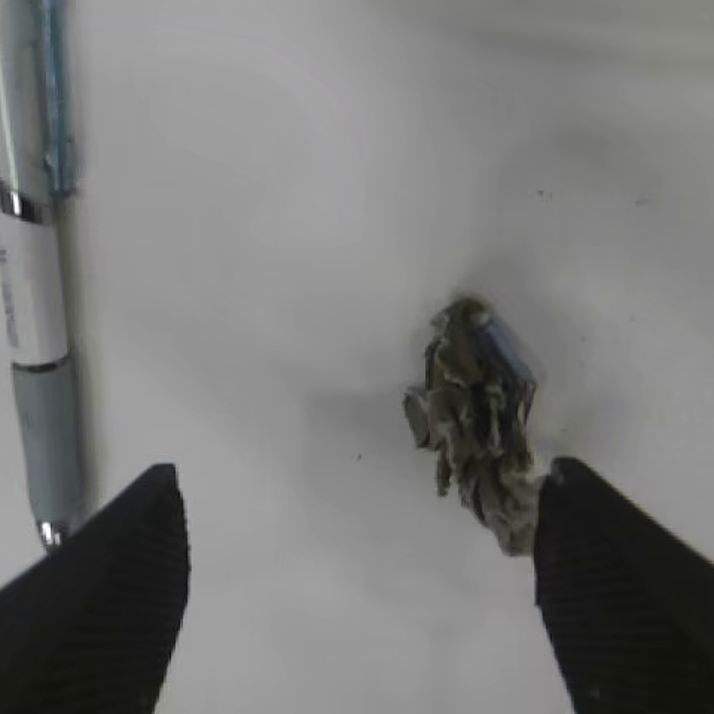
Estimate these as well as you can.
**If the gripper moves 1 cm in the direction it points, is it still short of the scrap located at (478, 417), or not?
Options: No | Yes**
Yes

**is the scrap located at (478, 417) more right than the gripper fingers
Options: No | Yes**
Yes

